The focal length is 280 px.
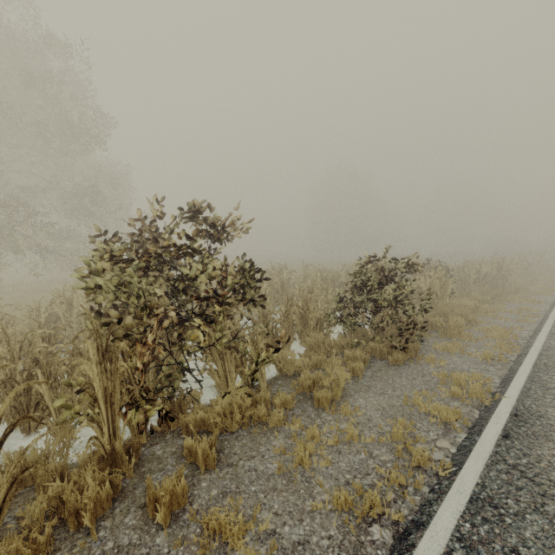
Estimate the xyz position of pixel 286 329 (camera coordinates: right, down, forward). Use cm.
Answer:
(25, 146, 770)

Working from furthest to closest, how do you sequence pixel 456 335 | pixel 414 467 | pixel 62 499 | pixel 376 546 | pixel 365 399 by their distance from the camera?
pixel 456 335, pixel 365 399, pixel 414 467, pixel 62 499, pixel 376 546

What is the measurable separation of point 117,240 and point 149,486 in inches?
144

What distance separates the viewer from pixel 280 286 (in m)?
12.3

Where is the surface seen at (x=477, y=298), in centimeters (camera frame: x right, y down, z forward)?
(870, 92, 1208)

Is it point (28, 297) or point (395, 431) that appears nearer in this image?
point (395, 431)

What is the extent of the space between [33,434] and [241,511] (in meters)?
3.96

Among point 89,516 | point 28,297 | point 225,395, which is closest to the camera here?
point 89,516

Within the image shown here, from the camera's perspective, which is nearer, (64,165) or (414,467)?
(414,467)

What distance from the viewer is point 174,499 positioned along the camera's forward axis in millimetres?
2852

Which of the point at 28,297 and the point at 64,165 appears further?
the point at 64,165

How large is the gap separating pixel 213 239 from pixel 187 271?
1.11 metres

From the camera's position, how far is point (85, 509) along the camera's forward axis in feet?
8.93

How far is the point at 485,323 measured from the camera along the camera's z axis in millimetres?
9297

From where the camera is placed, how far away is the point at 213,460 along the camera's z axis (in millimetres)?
3400

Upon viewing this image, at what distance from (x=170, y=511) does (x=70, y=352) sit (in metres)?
3.17

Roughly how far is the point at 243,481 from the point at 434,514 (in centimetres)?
199

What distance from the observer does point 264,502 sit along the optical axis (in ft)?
9.70

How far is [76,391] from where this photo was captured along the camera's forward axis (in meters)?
3.41

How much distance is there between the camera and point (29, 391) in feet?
14.9

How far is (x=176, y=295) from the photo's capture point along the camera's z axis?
4.88 meters

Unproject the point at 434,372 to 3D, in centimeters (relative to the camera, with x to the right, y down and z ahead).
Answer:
(326, 198, 578)
